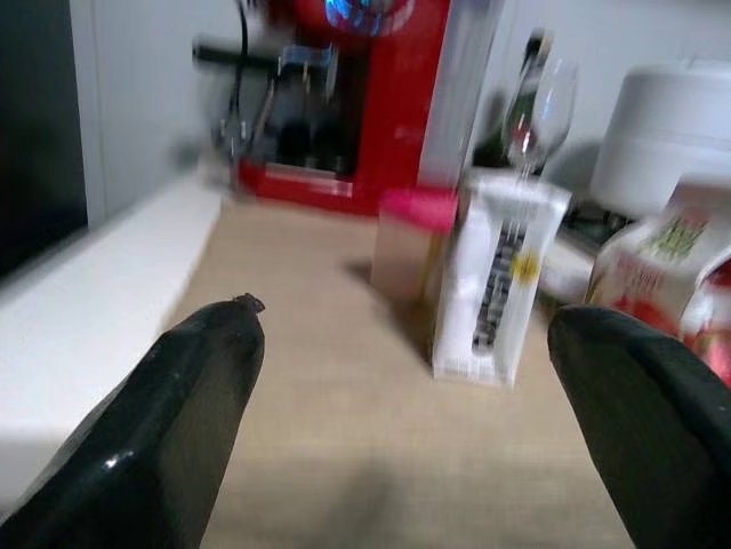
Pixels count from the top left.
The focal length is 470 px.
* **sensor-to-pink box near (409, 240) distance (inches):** 11.6
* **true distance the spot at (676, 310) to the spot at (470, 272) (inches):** 4.1
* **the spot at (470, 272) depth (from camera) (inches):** 8.6
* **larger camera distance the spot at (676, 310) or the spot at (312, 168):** spot at (312, 168)
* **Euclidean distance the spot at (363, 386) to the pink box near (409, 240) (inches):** 4.4
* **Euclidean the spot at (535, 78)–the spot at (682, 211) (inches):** 16.6
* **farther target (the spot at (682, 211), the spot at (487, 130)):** spot at (487, 130)
